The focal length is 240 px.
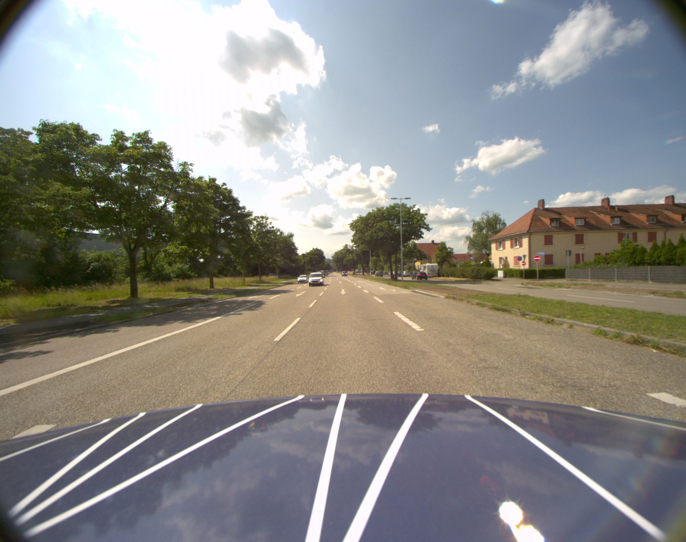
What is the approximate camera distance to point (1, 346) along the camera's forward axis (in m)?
6.72

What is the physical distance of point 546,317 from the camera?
22.5 feet

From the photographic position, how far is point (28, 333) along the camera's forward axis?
26.6ft

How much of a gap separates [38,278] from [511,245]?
56.2 meters

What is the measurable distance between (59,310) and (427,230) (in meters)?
32.2

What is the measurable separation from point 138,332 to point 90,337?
1228 mm

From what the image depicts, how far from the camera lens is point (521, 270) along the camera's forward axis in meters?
30.7

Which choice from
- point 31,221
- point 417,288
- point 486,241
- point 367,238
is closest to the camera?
point 31,221

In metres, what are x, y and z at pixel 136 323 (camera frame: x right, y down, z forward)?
(-8.56, 2.04, 9.90)

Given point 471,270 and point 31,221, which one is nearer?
point 31,221

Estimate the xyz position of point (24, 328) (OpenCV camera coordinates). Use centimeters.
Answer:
(-1167, 201, 879)

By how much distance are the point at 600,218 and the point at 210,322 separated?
5018 centimetres

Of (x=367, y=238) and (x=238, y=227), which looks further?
(x=367, y=238)

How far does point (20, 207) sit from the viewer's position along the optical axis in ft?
33.0

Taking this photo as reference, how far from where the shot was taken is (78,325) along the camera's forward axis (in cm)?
929

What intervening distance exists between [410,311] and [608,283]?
71.3 feet

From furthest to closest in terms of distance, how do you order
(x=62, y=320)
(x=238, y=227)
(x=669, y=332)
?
(x=238, y=227) → (x=62, y=320) → (x=669, y=332)

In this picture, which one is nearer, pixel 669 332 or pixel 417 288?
pixel 669 332

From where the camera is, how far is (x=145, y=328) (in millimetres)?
8878

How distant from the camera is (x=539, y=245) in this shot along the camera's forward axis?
33262mm

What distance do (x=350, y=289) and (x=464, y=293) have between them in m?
11.7

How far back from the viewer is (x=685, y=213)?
33.5m

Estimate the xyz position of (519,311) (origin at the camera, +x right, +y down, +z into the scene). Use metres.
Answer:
(5.40, 1.16, 7.43)
